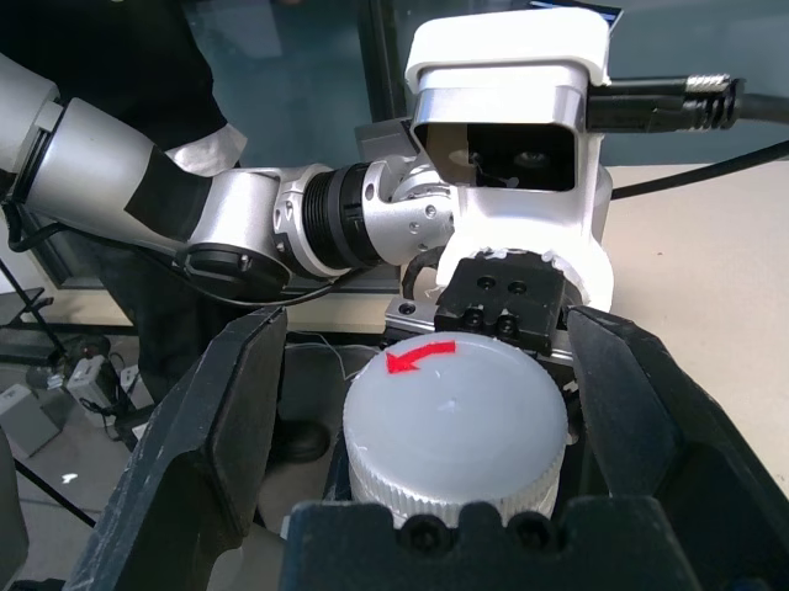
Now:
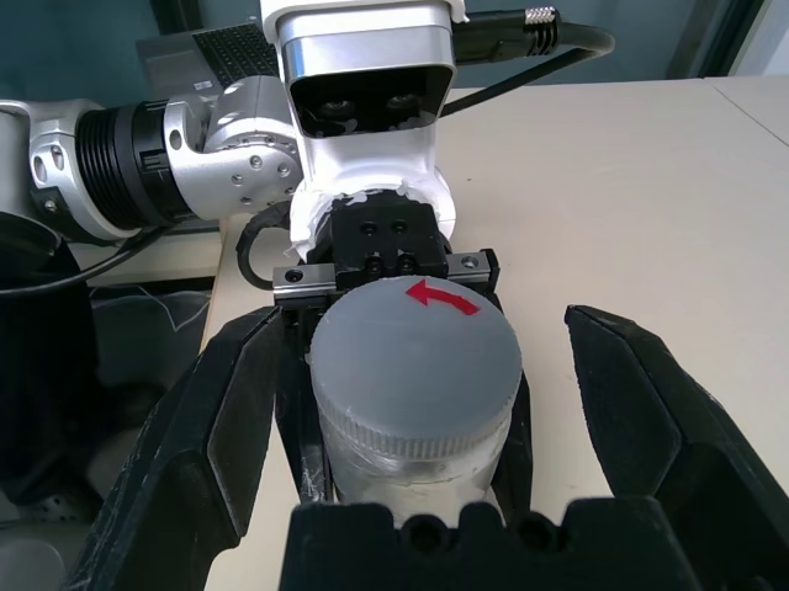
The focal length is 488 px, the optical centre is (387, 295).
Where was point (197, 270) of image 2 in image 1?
[372, 326]
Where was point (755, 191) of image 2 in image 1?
out of view
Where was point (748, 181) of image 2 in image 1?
out of view
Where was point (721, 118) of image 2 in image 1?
out of view
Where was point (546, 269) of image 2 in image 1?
[738, 356]
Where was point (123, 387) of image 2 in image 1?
[294, 422]
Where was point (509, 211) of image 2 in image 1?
[696, 291]
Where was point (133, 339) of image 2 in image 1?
[309, 381]
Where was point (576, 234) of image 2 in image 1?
[782, 323]
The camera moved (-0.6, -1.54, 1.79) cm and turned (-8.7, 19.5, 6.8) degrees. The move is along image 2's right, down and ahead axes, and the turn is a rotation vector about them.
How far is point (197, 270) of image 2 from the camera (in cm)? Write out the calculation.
In image 1: (372, 326)
Lens distortion: small
Corrected for the turn = (372, 326) rotated by (8.7, -19.5, -6.8) degrees = (197, 263)
Shift in y = 263 - 270 = -7 px, too small to triangulate
Depth ~ 103.7 cm
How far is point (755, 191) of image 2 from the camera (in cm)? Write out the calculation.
In image 1: out of view, so can't triangulate
Depth ~ 46.4 cm
